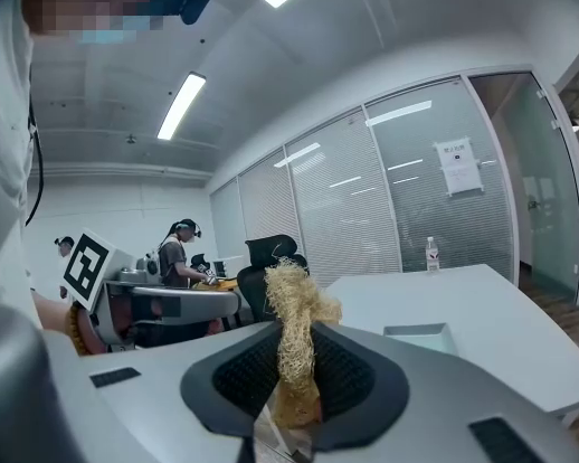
est. distance the surface at column 256, row 154 to the surface at column 367, row 164 (meters) = 1.68
Euclidean distance the surface at column 358, row 223 to the surface at column 446, row 230 (meters) = 0.82
measured depth of the surface at column 378, row 312 (meters) = 0.57
the surface at column 451, row 313 or the surface at column 352, row 111 in front = surface at column 451, row 313
camera-to-surface at column 256, row 154 distance (meters) = 2.50
the surface at column 446, row 230 distance from viewpoint (meters) = 1.11
spatial distance the surface at column 451, row 313 to the surface at column 378, row 312 (meters) = 0.27
